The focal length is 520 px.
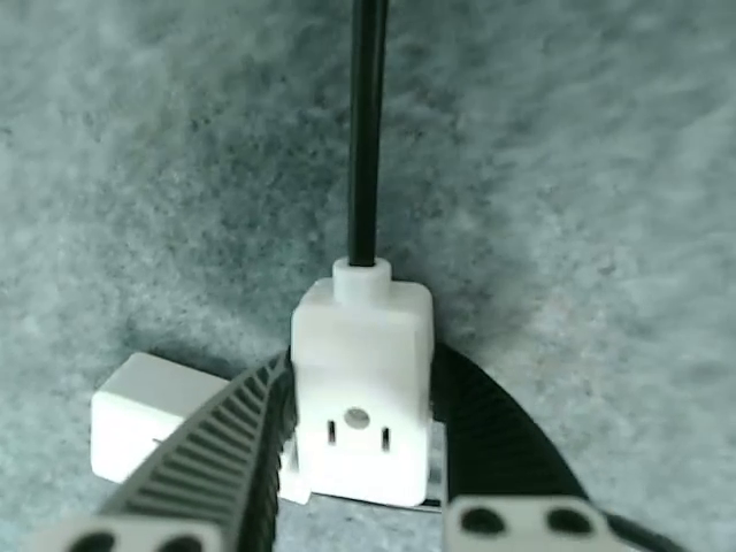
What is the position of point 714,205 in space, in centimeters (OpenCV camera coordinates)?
(7.5, -1.5, 11.2)

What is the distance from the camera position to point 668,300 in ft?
0.40

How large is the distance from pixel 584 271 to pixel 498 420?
4.7cm

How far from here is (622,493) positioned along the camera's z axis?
0.481 feet

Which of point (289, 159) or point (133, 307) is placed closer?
point (289, 159)

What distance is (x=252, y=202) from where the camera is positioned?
0.445 feet

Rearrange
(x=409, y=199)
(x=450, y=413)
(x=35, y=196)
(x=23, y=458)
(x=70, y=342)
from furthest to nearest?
(x=23, y=458)
(x=70, y=342)
(x=35, y=196)
(x=409, y=199)
(x=450, y=413)

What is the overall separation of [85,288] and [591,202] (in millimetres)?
144

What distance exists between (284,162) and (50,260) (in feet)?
0.27

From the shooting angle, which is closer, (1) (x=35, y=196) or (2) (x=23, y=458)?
(1) (x=35, y=196)

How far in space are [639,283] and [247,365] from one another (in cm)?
10.9

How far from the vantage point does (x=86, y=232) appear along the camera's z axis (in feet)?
0.49

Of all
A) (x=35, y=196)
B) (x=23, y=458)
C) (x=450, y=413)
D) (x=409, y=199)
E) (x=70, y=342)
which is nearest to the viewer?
(x=450, y=413)

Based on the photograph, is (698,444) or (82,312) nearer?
(698,444)

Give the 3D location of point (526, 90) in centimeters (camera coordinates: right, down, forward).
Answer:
(3.4, -4.0, 11.1)

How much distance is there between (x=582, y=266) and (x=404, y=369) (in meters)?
0.05

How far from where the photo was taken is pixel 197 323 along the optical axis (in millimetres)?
155

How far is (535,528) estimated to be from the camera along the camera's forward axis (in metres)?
0.07

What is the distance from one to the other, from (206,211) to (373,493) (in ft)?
0.28

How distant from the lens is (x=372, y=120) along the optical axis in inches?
3.98

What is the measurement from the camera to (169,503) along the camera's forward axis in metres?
0.08

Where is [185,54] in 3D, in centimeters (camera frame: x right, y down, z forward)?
(-4.3, -5.3, 12.4)

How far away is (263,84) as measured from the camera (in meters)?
0.12
